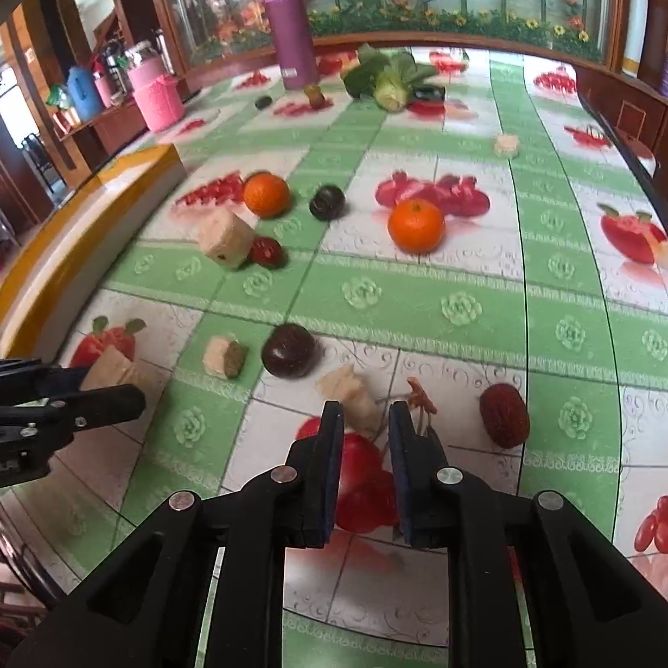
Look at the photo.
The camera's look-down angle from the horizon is 57 degrees.
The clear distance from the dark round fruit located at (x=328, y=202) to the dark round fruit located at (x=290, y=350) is 9.7 centimetres.
